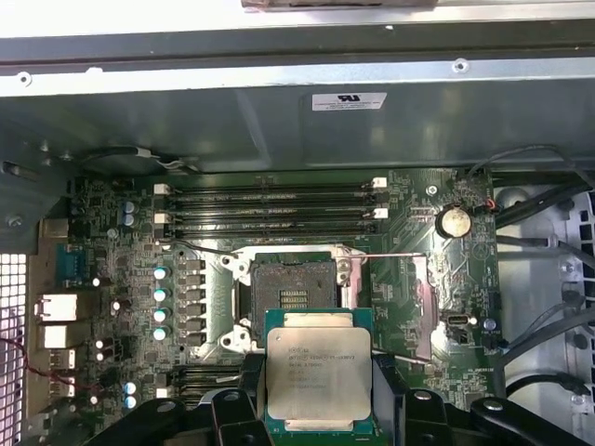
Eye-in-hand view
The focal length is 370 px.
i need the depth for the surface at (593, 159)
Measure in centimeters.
25.1 cm.
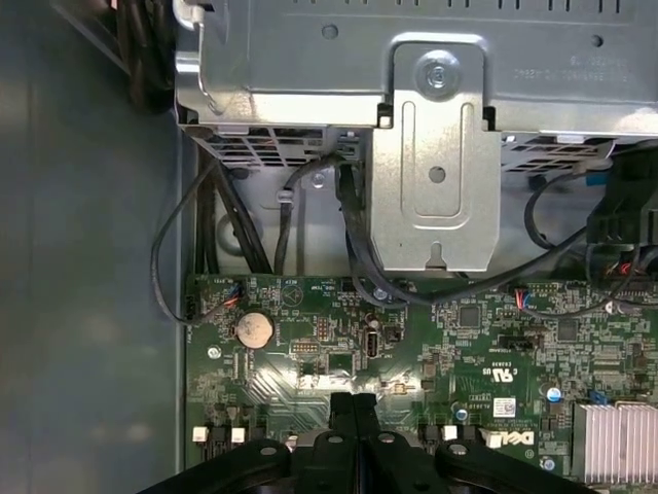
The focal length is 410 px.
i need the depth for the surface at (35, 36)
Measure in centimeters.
10.3 cm.
